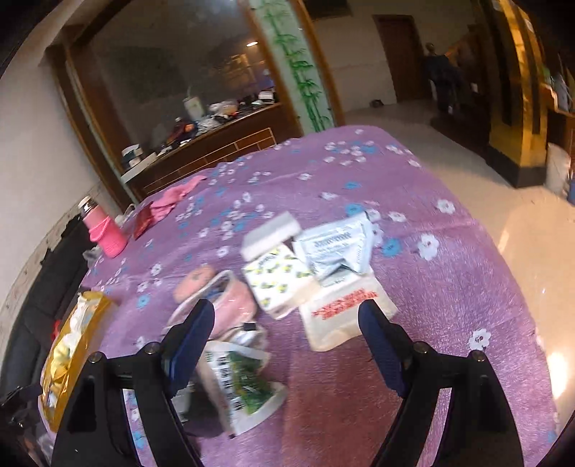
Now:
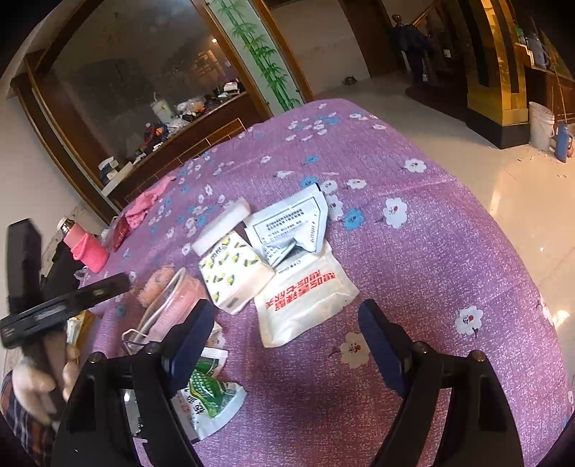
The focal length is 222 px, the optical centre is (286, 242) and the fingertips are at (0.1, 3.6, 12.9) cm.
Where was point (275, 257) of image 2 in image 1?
[322, 272]
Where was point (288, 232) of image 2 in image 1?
[335, 252]
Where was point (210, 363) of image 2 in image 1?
[252, 362]
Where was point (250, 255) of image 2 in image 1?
[303, 268]
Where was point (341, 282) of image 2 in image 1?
[383, 301]
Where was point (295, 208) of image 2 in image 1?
[343, 231]
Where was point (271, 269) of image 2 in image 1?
[318, 282]
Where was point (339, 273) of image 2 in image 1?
[381, 293]
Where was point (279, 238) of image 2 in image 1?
[326, 255]
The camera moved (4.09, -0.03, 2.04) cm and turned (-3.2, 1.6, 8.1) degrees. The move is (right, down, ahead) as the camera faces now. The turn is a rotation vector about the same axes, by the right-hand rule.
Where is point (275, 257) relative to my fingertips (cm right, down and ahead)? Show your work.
In image 1: (322, 272)
Lens distortion: small
With the camera's turn undone = (322, 272) rotated by (3.2, -1.6, -8.1) degrees = (318, 255)
Shift in x = 318 - 275 = 43 px
Pixels from centre = 318 - 286 = 32 px
Depth = (focal length * move right - pixels from centre * move ahead) / shift = (222 * 4.09 - 32 * 2.04) / 43 = (907.98 - 65.28) / 43 = 842.7 / 43 = 19.6 cm
Right of the camera = (x - centre x) * depth / focal length = (275 - 286) * 19.6 / 222 = -1.0 cm
Down from the camera = (y - centre y) * depth / focal length = (257 - 242) * 19.6 / 222 = 1.3 cm
From the fingertips = (right, down, depth) - fingertips = (-1.0, 1.3, 19.6) - (0.1, 3.6, 12.9) = (-1.1, -2.3, 6.7) cm
Between the fingers? no
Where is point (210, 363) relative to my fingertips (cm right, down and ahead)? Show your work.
In image 1: (252, 362)
Lens distortion: too large to triangulate
Depth: about 14.6 cm
Right of the camera: about -5.9 cm
Down from the camera: about 9.4 cm
From the fingertips = (right, down, depth) - fingertips = (-5.9, 9.4, 14.6) - (0.1, 3.6, 12.9) = (-6.0, 5.8, 1.7) cm
Between the fingers? no
